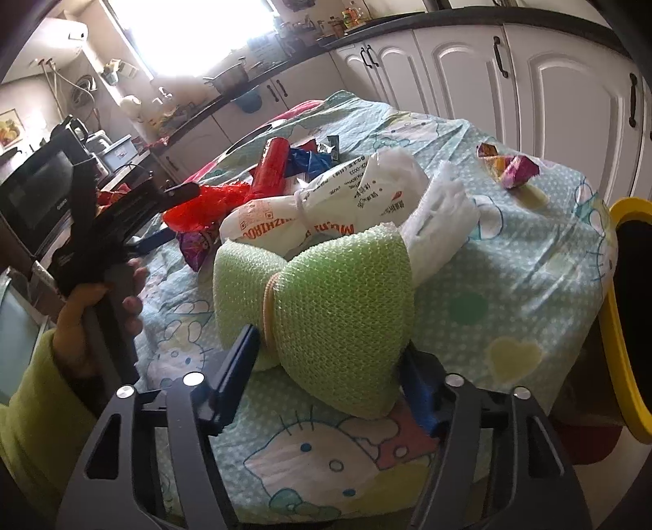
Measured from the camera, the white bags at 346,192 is fifteen centimetres away.
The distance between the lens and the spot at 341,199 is fifteen centimetres.
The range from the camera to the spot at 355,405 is nine centimetres.
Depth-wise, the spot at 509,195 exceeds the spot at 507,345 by five centimetres.
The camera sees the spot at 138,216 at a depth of sixteen centimetres.
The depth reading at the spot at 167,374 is eighteen centimetres.
